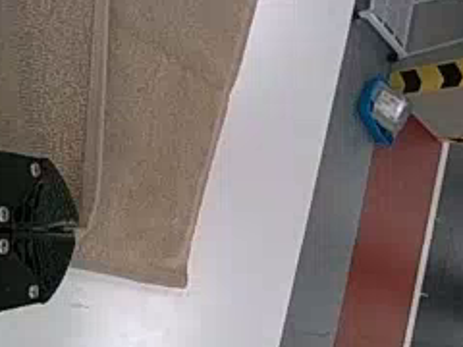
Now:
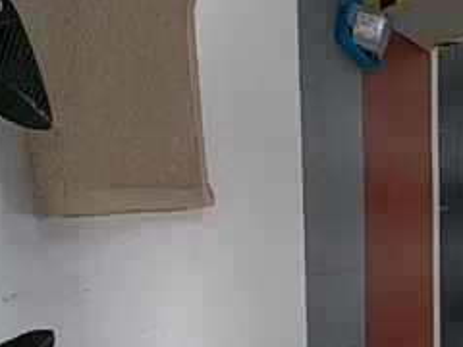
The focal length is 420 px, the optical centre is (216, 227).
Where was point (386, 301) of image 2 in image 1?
out of view
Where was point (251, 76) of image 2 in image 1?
[258, 131]
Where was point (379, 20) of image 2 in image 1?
[399, 102]
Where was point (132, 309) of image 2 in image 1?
[84, 328]
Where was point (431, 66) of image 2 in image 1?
[440, 157]
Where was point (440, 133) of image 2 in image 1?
[436, 222]
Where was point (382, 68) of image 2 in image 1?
[394, 148]
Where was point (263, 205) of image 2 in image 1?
[240, 255]
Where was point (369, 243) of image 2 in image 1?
[345, 312]
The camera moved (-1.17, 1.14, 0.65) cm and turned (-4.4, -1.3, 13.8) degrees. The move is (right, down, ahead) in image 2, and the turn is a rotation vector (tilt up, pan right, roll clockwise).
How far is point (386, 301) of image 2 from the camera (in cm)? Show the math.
Match in image 1: out of view, so can't triangulate
Estimated depth ~ 226.2 cm
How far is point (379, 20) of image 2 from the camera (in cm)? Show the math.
Match in image 1: (399, 102)
Lens distortion: small
Without the rotation = (399, 102) rotated by (4.4, 1.3, -13.8) degrees = (376, 22)
Disparity in x = 376 - 379 = -3 px, too small to triangulate
Estimated depth ~ 194.8 cm
